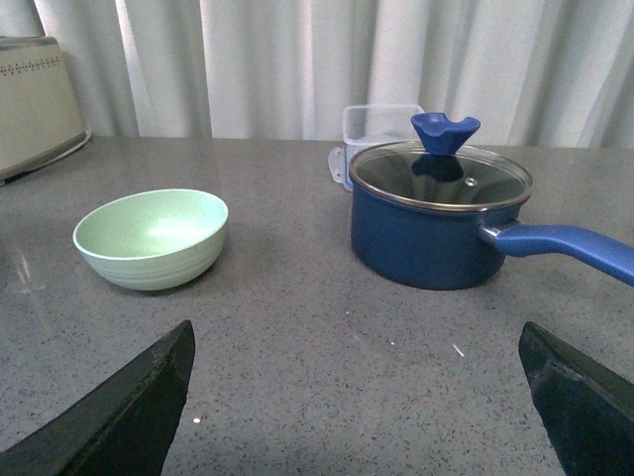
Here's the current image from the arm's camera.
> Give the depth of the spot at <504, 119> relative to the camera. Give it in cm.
72.9 centimeters
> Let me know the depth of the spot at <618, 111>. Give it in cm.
73.0 centimeters
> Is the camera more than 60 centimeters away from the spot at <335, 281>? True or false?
false
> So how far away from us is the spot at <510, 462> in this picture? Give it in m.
0.227 meters
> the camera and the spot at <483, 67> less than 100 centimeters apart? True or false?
true
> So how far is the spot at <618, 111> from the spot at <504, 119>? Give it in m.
0.215 meters
